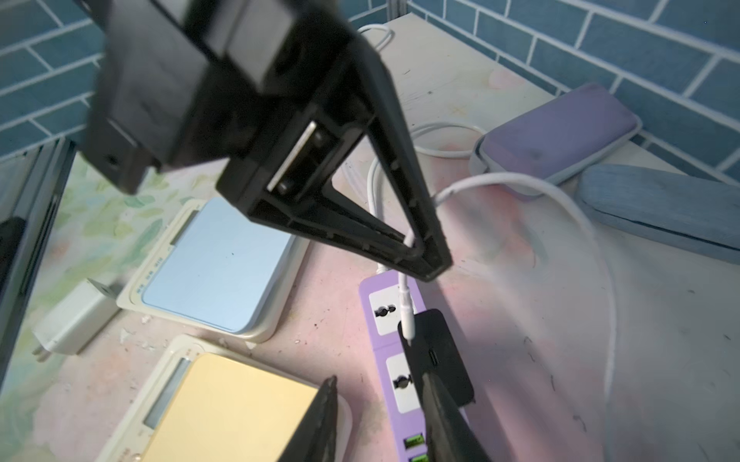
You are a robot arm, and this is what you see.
How far are the tips of the gripper jaws from the grey-blue case at pixel column 679, row 210?
29 cm

